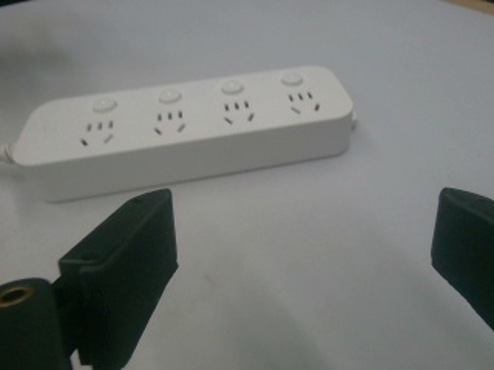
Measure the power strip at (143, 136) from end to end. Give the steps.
Physical size ≈ 19.9 cm
Edges: (12, 157), (350, 104)
Apparent size = √((350 − 12)² + (157 − 104)²) = 342 px
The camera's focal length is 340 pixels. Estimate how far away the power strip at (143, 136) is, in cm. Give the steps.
Distance = focal length × physical size / apparent size = 340 × 19.9 / 342 = 19.8 cm
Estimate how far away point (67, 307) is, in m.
0.062
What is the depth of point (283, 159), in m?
0.215
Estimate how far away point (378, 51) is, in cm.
32.8
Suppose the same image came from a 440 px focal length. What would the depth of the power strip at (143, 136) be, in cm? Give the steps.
Distance = focal length × physical size / apparent size = 440 × 19.9 / 342 = 25.6 cm
